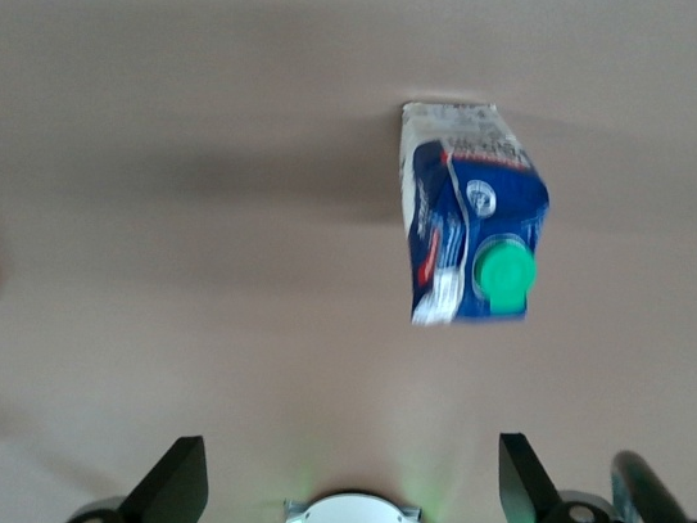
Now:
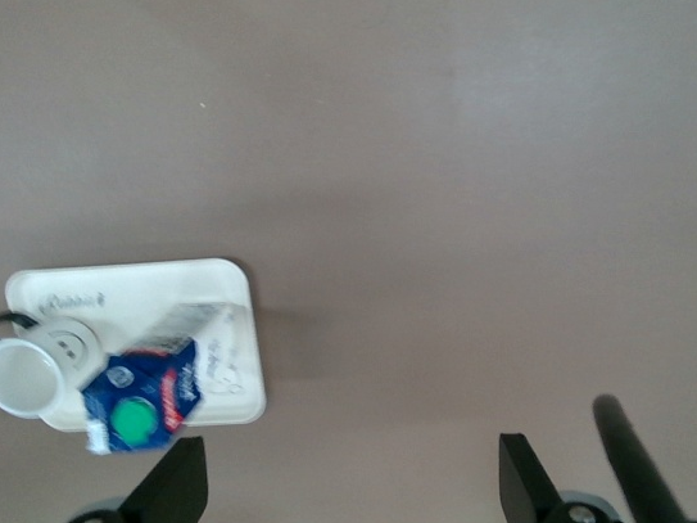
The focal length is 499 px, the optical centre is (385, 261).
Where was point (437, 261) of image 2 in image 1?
[216, 145]
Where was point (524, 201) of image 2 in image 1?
[344, 79]
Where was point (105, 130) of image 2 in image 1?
out of view
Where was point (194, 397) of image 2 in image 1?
out of view
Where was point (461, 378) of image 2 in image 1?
[249, 298]
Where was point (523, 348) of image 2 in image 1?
[328, 275]
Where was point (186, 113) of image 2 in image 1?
out of view
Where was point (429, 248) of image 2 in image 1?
[205, 125]
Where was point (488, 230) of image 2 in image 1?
[290, 114]
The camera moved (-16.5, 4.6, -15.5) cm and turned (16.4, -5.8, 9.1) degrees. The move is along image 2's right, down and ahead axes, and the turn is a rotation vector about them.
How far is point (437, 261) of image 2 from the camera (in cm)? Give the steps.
Same point in image 1: (216, 145)
Lens distortion: small
Without the rotation = (216, 145) rotated by (-16.4, 5.8, -9.1) degrees = (269, 313)
Shift in x = 269 - 437 = -168 px
Pixels from centre = 269 - 385 = -116 px
Depth = (focal length * move right - pixels from centre * move ahead) / shift = (499 * (-16.5) - (-116) * (-15.5)) / (-168) = (-8233.5 - 1798) / (-168) = -10031.5 / (-168) = 59.7 cm
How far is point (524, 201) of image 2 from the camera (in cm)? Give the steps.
Same point in image 1: (344, 79)
Lens distortion: small
Without the rotation = (344, 79) rotated by (-16.4, 5.8, -9.1) degrees = (380, 234)
Shift in x = 380 - 524 = -144 px
Pixels from centre = 380 - 385 = -5 px
Depth = (focal length * move right - pixels from centre * move ahead) / shift = (499 * (-16.5) - (-5) * (-15.5)) / (-144) = (-8233.5 - 77.5) / (-144) = -8311 / (-144) = 57.7 cm
